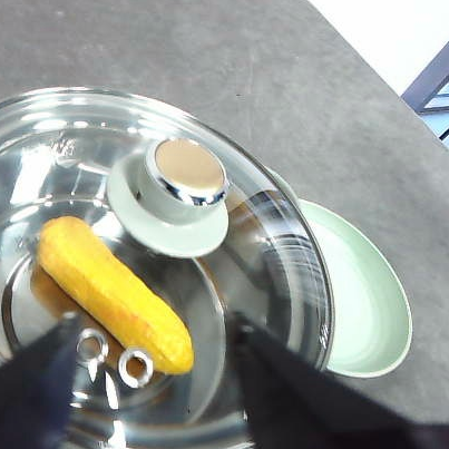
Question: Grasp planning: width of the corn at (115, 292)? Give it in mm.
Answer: 39 mm

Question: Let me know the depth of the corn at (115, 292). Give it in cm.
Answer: 32.6 cm

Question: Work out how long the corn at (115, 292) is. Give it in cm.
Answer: 13.4 cm

